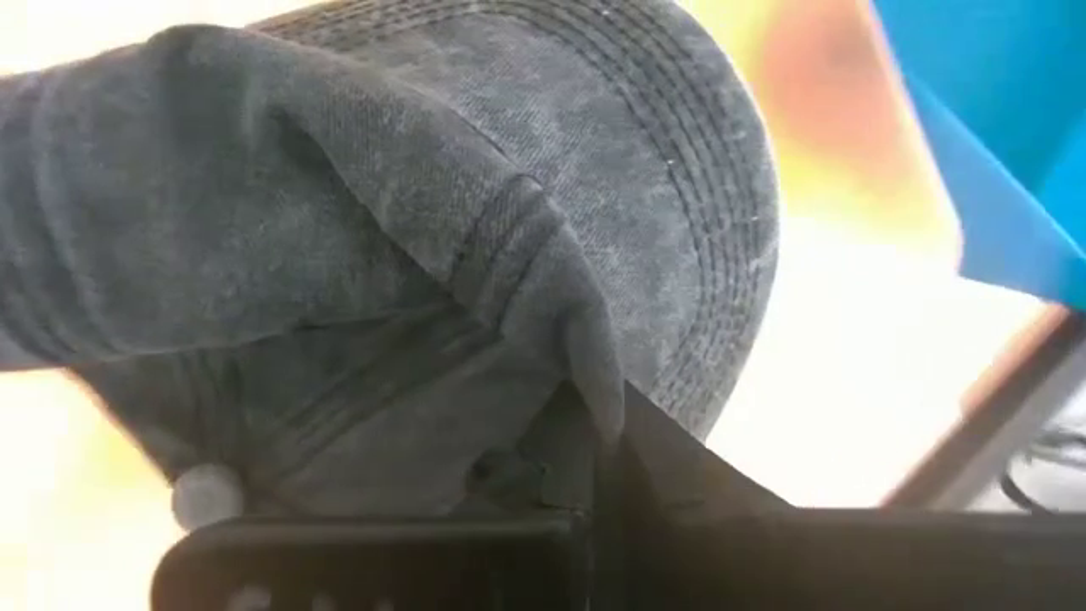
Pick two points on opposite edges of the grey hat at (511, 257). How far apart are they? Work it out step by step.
Physical span ≈ 14.0 cm
Opposite edges: (68, 257), (774, 257)
Apparent span = 774 - 68 = 706 px
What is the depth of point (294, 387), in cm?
11.3
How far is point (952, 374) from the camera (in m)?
0.27
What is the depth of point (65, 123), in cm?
9.5
